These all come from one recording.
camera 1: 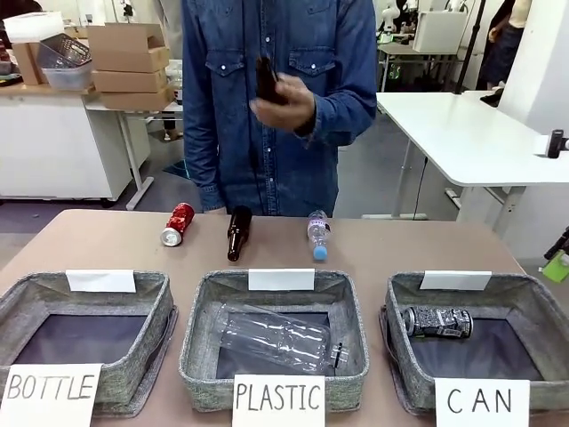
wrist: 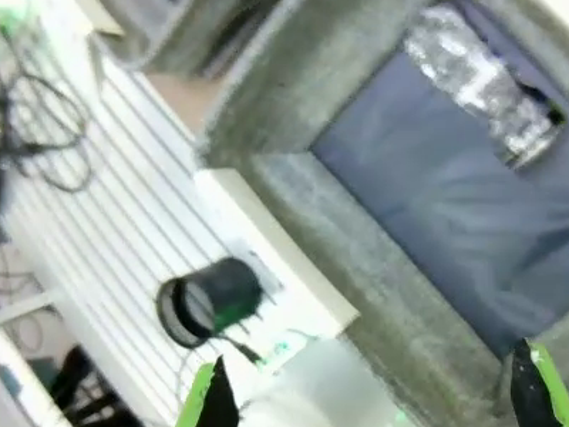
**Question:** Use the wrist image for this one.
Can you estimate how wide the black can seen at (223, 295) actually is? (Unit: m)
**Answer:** 0.070 metres

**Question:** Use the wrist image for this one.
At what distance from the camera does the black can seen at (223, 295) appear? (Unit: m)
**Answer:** 0.552 metres

